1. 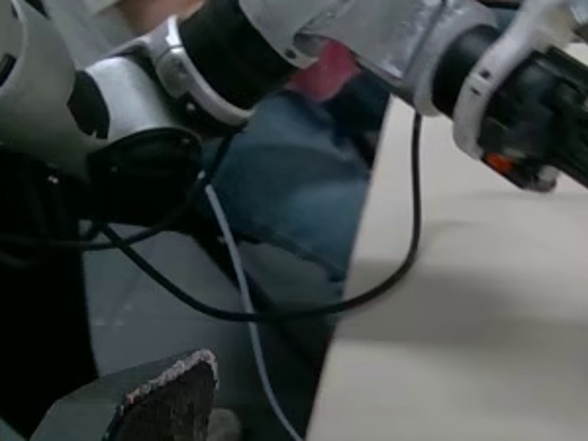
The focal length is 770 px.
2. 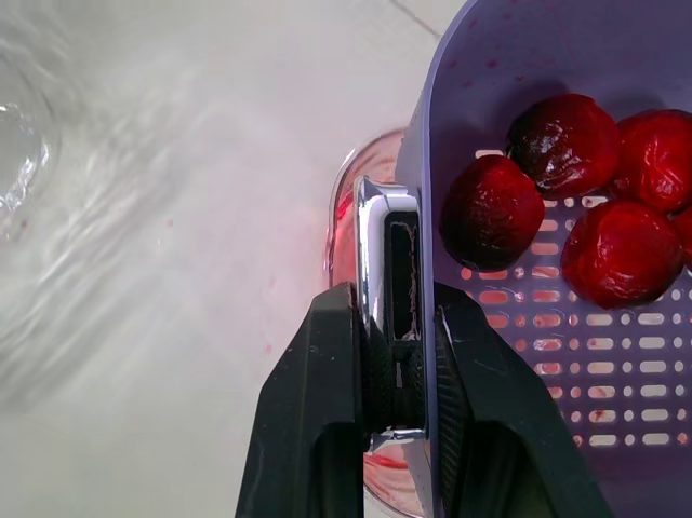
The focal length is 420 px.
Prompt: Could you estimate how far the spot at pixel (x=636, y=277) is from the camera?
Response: 11.6 cm.

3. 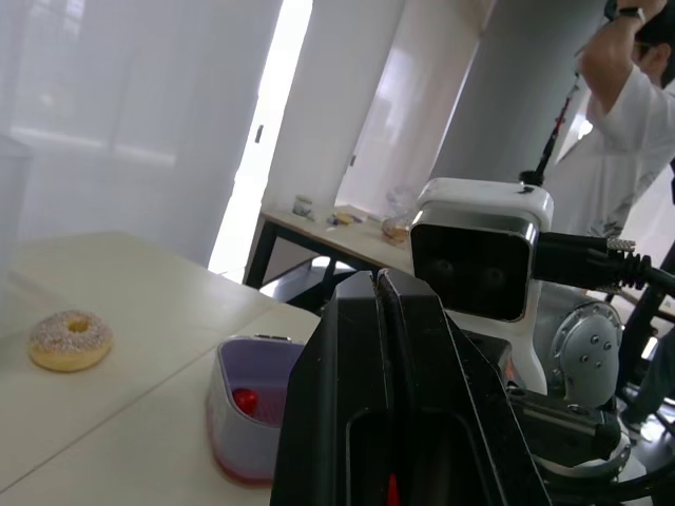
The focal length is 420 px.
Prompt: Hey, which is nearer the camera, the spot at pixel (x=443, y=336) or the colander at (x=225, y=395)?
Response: The spot at pixel (x=443, y=336).

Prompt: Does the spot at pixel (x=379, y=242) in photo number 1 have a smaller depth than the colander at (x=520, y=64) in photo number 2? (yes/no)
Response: No.

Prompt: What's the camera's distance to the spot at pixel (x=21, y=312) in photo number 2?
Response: 20.4 cm.

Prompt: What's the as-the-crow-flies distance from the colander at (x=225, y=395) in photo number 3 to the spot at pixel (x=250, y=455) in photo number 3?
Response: 5.5 cm.

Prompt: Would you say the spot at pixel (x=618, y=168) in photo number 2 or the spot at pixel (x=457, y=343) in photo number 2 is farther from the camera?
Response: The spot at pixel (x=618, y=168) in photo number 2.

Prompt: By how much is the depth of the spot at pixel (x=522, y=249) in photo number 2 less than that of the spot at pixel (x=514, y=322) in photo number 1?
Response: 31.2 cm.

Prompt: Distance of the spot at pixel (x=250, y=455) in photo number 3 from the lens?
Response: 35.1 cm.

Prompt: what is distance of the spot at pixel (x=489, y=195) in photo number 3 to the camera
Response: 14.4 cm.

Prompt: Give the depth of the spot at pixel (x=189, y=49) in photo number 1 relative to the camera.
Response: 43.8 cm.

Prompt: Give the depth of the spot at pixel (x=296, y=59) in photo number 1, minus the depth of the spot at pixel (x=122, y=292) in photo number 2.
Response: 21.4 cm.

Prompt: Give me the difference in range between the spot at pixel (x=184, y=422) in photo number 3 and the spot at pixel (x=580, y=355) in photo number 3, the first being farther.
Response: 18.5 cm.

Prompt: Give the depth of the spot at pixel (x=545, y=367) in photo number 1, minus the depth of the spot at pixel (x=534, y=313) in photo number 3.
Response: 24.1 cm.

